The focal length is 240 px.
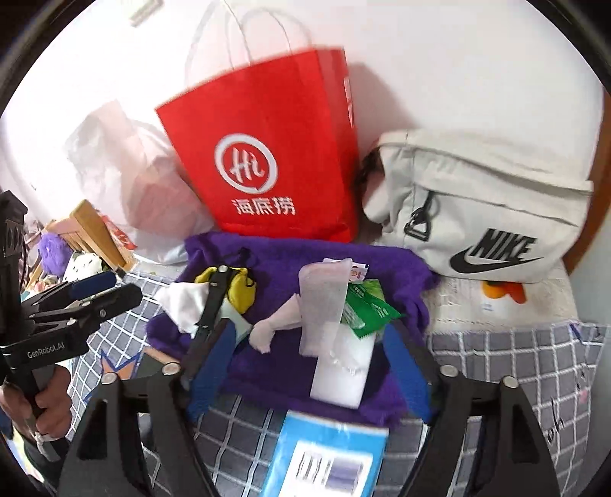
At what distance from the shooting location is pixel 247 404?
0.23m

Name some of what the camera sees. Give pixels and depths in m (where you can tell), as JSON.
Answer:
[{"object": "green packet", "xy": [366, 309], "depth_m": 0.224}, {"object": "white pack", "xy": [343, 374], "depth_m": 0.196}, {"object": "pinkish cloth", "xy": [270, 329], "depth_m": 0.268}, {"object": "grey Nike bag", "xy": [485, 213], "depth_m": 0.201}, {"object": "translucent mesh pouch", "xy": [325, 305]}, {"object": "blue box", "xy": [325, 455], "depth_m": 0.140}]

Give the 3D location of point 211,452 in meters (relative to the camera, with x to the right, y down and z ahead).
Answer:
(-0.116, 0.225, 0.190)

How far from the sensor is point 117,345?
1.005 ft

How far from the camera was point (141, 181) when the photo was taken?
0.28m

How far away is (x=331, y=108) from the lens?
193 mm

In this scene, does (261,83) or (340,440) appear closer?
(340,440)

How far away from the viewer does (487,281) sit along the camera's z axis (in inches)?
10.35

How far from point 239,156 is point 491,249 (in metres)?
0.32

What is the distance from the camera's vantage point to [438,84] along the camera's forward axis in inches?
8.41

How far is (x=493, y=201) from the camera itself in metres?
0.19

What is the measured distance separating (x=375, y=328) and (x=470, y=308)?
155 millimetres

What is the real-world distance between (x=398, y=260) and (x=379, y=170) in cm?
12.2

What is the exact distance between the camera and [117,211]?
0.26m

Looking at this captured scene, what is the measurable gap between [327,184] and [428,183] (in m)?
0.11

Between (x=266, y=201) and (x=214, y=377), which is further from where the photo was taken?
(x=266, y=201)

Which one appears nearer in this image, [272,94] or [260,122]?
[272,94]

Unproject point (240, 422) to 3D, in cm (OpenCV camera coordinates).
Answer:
(-8.0, 18.5, 21.4)
